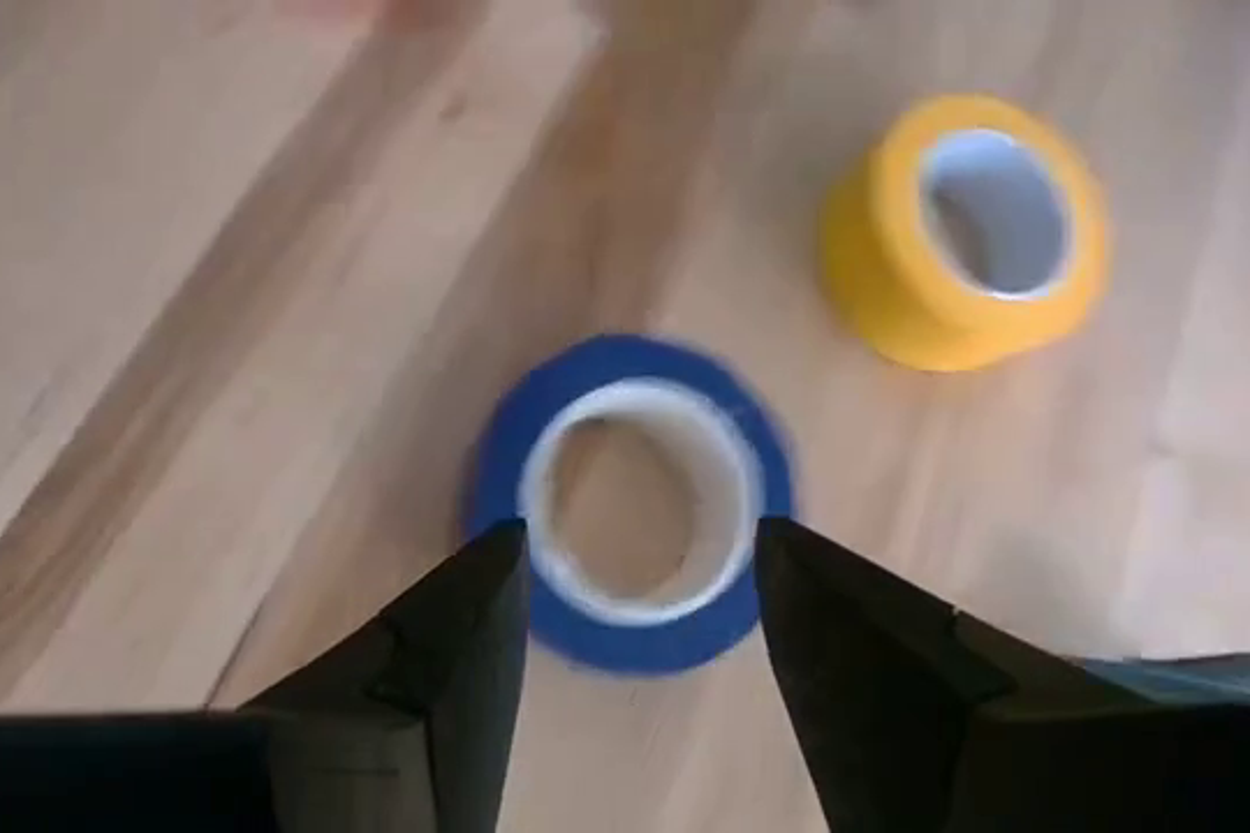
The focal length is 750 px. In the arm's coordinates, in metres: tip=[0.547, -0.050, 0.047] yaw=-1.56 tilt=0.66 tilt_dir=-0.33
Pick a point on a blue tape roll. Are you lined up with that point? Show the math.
Blue tape roll: at (633, 503)
Spot straight below the gripper: (572, 565)
Offset right in the image: about 0.013 m
Offset up in the image: about 0.013 m
Image right, in the arm's axes = (cos(yaw), sin(yaw)) = (cos(-1.56), sin(-1.56)) = (0.011, -1.000)
Image up, in the arm's axes = (-sin(yaw), cos(yaw)) = (1.000, 0.011)
Move = offset right * image right + offset up * image up = 0.013 * (0.011, -1.000) + 0.013 * (1.000, 0.011) = (0.013, -0.013) m
Target = tip + move = (0.547, -0.050) + (0.013, -0.013) = (0.560, -0.063) m
Length of the move = sqrt(0.013^2 + (-0.013)^2) = 0.018 m
Lined up (within 0.02 m)? 0.018 < 0.02, so yes
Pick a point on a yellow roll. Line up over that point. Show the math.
Yellow roll: at (966, 227)
Spot straight below the gripper: (572, 565)
Offset right in the image: about 0.102 m
Offset up in the image: about 0.087 m
Image right, in the arm's axes = (cos(yaw), sin(yaw)) = (cos(-1.56), sin(-1.56)) = (0.011, -1.000)
Image up, in the arm's axes = (-sin(yaw), cos(yaw)) = (1.000, 0.011)
Move = offset right * image right + offset up * image up = 0.102 * (0.011, -1.000) + 0.087 * (1.000, 0.011) = (0.088, -0.101) m
Target = tip + move = (0.547, -0.050) + (0.088, -0.101) = (0.635, -0.151) m
Length of the move = sqrt(0.088^2 + (-0.101)^2) = 0.134 m
Lined up already (within 0.02 m)? 0.134 >= 0.02, so no
